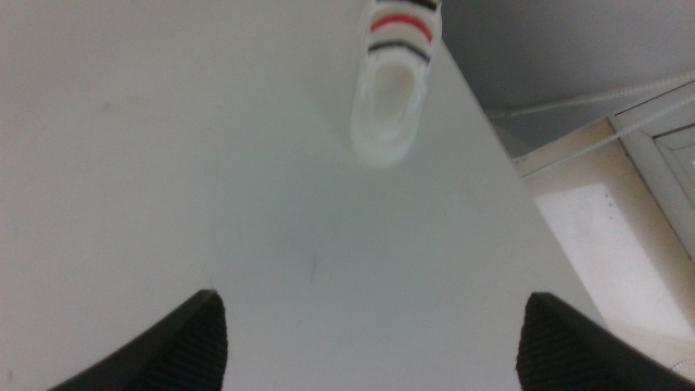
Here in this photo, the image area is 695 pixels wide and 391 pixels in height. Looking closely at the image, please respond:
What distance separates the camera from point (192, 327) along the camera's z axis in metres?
0.10

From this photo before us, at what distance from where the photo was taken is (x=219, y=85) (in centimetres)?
36.4

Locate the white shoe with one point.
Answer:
(393, 75)

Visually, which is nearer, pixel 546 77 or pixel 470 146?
pixel 470 146

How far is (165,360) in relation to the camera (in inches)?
3.28

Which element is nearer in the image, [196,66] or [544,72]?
[196,66]

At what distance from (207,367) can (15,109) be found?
0.35m

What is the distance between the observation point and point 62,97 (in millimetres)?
366

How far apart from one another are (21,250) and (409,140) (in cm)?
28.8

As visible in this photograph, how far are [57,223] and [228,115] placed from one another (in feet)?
0.47

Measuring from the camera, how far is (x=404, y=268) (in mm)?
339

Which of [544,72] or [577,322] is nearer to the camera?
[577,322]

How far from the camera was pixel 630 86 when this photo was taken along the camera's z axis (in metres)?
0.43

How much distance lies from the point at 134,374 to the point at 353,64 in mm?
313

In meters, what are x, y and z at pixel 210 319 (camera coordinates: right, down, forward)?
(-0.029, 0.026, 0.103)

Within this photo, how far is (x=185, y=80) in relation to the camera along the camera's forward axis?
365mm

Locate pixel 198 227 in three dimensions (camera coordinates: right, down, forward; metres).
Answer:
(-0.107, 0.024, 0.350)

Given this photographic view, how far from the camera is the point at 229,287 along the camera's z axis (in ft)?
1.13
